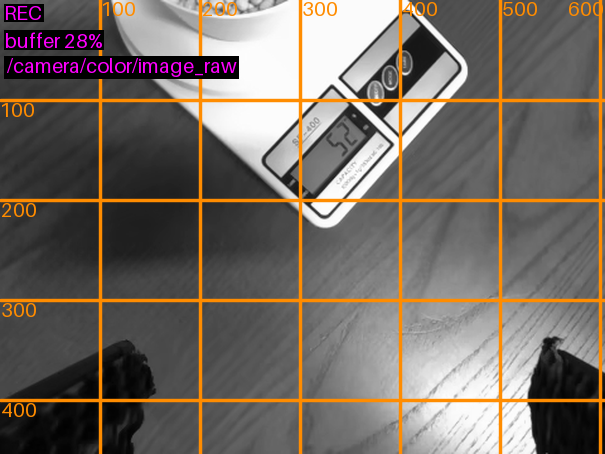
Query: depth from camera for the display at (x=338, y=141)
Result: roughly 26.1 cm
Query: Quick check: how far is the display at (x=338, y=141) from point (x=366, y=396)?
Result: roughly 16.6 cm
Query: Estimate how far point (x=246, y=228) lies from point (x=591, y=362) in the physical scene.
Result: roughly 25.4 cm
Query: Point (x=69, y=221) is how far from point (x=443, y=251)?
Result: roughly 24.6 cm
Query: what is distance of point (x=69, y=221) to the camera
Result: roughly 27.8 cm
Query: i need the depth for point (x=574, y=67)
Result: roughly 28.2 cm
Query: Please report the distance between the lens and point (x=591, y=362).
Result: roughly 26.3 cm
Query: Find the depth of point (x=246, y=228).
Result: roughly 27.6 cm
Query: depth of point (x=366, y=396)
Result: roughly 26.4 cm
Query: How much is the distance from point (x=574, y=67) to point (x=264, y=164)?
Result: roughly 23.9 cm
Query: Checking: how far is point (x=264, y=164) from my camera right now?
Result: roughly 25.8 cm
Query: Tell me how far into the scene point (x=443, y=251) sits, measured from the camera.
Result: roughly 27.2 cm
